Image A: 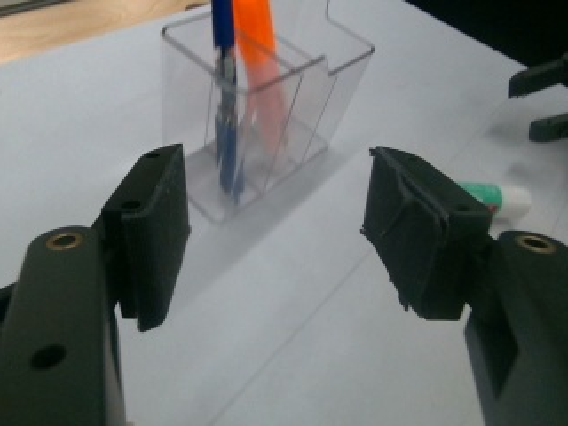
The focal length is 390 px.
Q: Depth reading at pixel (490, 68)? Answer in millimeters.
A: 477
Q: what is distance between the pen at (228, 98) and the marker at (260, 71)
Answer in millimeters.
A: 71
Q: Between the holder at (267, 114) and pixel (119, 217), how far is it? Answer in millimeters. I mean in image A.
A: 127
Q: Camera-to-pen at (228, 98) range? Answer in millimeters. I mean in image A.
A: 172
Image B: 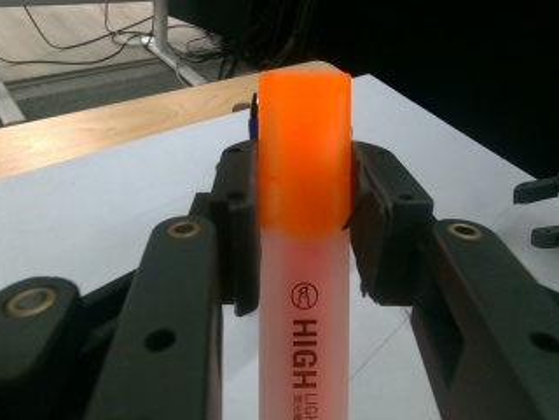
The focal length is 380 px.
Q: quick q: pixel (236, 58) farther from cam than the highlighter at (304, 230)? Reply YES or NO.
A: YES
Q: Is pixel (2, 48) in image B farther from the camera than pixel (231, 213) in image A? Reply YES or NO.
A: YES
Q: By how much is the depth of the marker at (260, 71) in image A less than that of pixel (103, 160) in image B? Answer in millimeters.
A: 122
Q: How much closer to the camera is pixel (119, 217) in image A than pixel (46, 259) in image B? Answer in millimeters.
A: 194
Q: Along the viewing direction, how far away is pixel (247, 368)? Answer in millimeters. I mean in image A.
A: 194
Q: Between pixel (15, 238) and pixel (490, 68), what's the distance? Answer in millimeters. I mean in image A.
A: 516
